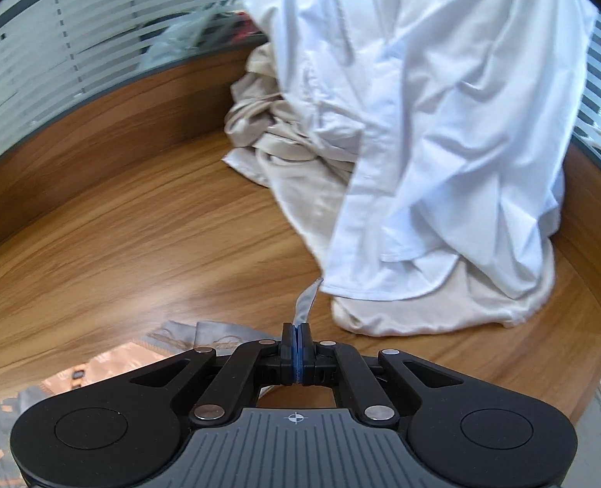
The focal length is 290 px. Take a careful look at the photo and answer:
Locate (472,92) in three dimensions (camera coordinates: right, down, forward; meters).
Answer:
(0.147, -0.133, 0.192)

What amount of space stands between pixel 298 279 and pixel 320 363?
0.164 metres

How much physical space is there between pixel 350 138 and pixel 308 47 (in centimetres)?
11.7

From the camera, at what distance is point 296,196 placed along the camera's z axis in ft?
1.018

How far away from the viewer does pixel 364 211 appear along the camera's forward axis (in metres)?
0.253

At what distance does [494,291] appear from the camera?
0.226 meters

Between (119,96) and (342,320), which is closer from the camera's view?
(342,320)

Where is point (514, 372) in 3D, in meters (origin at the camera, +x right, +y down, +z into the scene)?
(0.189, 0.110, 0.184)

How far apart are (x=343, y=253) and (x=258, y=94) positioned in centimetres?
26.5

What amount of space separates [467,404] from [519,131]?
0.239 meters

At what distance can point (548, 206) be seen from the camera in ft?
0.665

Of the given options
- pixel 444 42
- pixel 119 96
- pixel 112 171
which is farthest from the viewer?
pixel 112 171

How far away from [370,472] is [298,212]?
272mm

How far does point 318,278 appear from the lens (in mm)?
251

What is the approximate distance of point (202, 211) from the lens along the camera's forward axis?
0.316 metres

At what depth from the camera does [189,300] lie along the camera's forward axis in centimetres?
24.5

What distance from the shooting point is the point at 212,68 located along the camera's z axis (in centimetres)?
35.6

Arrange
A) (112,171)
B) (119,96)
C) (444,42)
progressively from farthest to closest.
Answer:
(112,171) → (119,96) → (444,42)

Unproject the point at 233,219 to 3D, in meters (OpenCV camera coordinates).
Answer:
(-0.072, -0.027, 0.306)

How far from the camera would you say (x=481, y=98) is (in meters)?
0.192

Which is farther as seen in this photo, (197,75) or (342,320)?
(197,75)

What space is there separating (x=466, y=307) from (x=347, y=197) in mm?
144
